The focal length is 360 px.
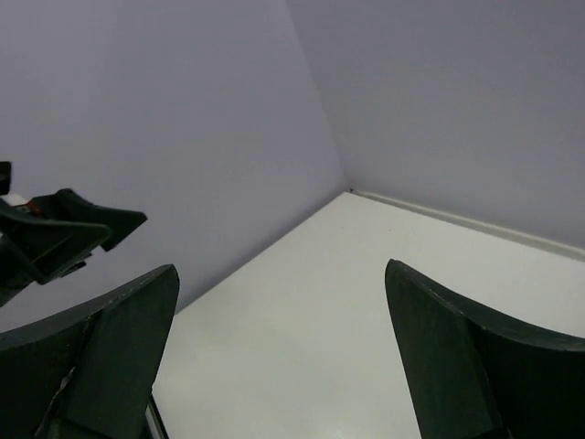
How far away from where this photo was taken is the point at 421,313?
0.356ft

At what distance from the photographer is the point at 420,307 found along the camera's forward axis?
0.362 feet

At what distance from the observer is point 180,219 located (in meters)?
0.859

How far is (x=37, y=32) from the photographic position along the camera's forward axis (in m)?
0.627

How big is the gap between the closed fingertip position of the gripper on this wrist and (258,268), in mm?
742

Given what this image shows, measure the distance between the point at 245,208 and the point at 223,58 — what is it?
1.189ft

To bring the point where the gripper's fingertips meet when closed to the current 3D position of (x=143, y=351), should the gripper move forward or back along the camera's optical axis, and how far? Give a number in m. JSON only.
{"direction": "back", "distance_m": 0.036}

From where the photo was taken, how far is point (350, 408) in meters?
0.522

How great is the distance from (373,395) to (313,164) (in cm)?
65.7

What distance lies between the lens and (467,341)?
0.080m

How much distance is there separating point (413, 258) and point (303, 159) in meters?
0.441

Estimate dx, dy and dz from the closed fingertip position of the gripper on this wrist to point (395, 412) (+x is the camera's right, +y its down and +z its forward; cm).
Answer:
(14.5, 24.4, 34.7)

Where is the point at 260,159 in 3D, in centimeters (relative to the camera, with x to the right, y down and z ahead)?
(-8.9, -16.1, 93.4)

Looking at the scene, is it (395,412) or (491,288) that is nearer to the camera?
(395,412)

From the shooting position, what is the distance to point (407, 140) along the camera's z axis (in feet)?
2.697

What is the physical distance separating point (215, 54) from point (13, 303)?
66.9cm

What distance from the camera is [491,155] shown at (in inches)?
26.62

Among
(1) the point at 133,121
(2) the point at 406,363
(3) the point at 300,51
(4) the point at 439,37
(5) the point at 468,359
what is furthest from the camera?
(3) the point at 300,51

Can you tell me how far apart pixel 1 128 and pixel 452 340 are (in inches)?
31.75

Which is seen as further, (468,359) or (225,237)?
(225,237)

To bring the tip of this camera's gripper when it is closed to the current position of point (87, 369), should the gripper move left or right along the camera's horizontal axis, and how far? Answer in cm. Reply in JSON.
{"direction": "left", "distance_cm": 4.3}

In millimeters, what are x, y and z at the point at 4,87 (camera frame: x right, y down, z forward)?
(-506, -235, 622)

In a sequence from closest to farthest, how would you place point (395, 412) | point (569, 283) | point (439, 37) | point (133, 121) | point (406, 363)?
point (406, 363), point (395, 412), point (569, 283), point (439, 37), point (133, 121)

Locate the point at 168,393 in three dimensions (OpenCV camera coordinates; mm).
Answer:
(-233, 318, 664)

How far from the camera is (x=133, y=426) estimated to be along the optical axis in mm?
107

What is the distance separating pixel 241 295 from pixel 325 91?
56.5 centimetres

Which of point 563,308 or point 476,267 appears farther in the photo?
point 476,267
